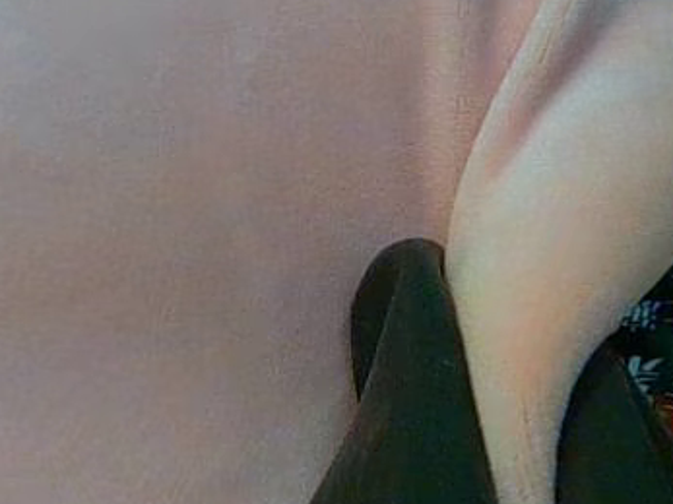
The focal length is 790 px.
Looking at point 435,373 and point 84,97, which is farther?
point 84,97

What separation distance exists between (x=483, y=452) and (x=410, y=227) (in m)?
0.042

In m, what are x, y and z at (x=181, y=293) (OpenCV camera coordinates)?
(-0.019, 0.005, 0.098)

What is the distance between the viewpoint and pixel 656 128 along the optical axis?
0.293ft

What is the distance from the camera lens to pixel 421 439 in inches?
2.48

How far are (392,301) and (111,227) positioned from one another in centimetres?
3.6

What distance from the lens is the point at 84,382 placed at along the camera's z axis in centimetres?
9.3

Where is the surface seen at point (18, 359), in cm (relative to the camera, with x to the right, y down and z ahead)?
(-3.6, 1.2, 9.3)

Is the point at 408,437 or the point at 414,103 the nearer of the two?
the point at 408,437

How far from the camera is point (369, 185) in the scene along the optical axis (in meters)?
0.103

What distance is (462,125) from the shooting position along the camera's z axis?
0.339 ft

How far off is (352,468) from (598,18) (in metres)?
0.067

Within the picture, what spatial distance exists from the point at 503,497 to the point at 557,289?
2.2 cm

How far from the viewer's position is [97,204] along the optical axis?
97 mm

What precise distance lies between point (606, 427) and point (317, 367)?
41mm

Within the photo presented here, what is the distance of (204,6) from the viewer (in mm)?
106

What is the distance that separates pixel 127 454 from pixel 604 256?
0.185 feet

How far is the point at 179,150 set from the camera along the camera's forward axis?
102 millimetres

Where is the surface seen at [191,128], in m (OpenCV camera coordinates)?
(-0.018, -0.016, 0.103)

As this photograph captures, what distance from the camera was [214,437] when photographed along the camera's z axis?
0.092 metres

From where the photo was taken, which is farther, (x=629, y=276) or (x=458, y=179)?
(x=458, y=179)

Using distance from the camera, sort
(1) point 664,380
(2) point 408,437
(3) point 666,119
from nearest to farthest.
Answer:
(2) point 408,437 < (3) point 666,119 < (1) point 664,380

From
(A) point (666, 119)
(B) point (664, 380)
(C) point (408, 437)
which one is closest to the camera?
(C) point (408, 437)
